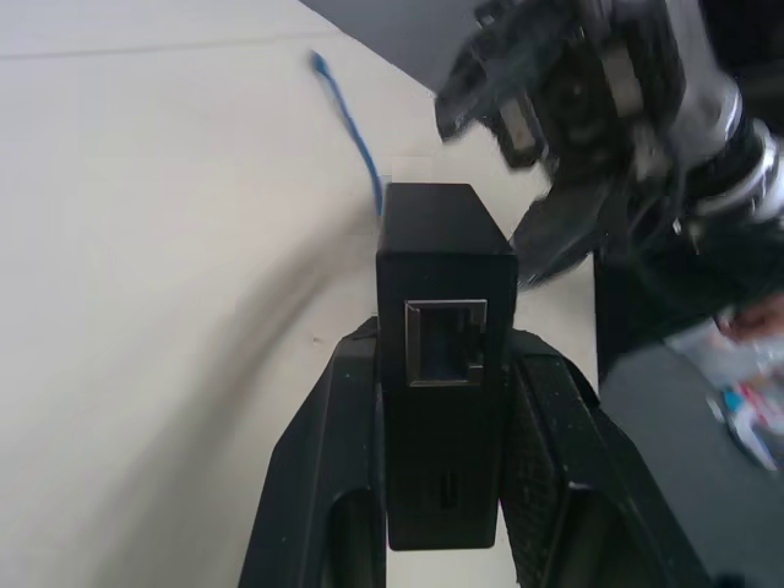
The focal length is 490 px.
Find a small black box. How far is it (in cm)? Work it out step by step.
Position in the image: (445, 260)
Opposite edges: (380, 366), (507, 366)
Apparent size = 507 − 380 = 127 px
Actual size ≈ 1.9 cm
Depth = focal length × actual size / apparent size = 490 × 1.9 / 127 = 7.3 cm
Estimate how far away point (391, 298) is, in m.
0.07
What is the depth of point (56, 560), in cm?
12.6
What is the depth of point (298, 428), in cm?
6.9
